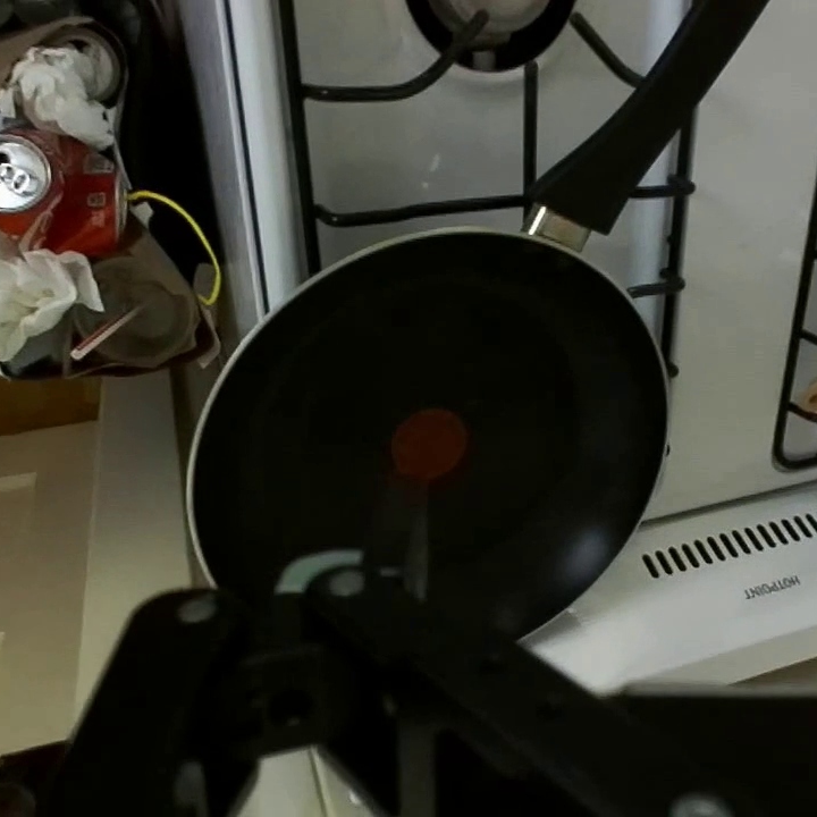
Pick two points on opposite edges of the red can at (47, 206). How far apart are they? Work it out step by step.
Real size ≈ 8.1 cm
Endpoints: (41, 246), (59, 134)
Size in the image = √((59 − 41)² + (246 − 134)²) = 113 px
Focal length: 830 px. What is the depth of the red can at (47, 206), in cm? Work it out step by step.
Depth = focal length × real size ÷ size in the image = 830 × 8.1 ÷ 113 = 59.5 cm
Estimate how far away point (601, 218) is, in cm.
40.8
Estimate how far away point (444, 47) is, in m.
0.444
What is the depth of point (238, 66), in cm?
40.0
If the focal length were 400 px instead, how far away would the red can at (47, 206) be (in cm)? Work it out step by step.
Depth = focal length × real size ÷ size in the image = 400 × 8.1 ÷ 113 = 28.7 cm
